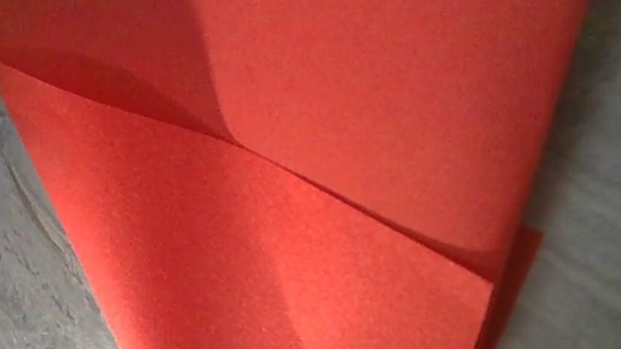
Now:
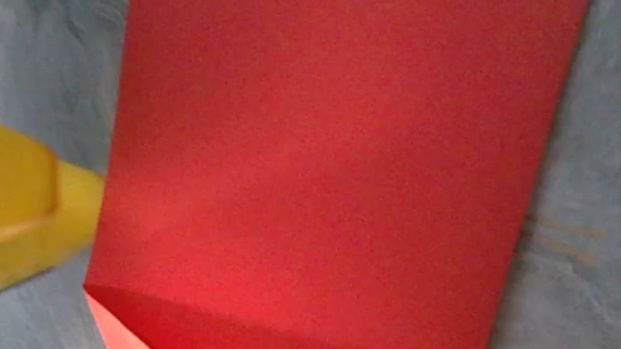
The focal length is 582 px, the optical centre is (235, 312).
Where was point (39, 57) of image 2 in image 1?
out of view
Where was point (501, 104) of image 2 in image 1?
out of view
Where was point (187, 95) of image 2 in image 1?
out of view
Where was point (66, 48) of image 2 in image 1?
out of view
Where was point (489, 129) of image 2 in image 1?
out of view
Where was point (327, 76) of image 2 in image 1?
out of view
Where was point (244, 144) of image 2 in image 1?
out of view
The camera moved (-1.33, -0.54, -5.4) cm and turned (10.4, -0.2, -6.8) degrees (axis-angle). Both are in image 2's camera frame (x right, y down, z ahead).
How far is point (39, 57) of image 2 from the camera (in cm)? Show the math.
Same point in image 1: out of view, so can't triangulate
Estimated depth ≈ 22.3 cm
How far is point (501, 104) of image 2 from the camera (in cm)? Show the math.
Same point in image 1: out of view, so can't triangulate
Estimated depth ≈ 9.8 cm
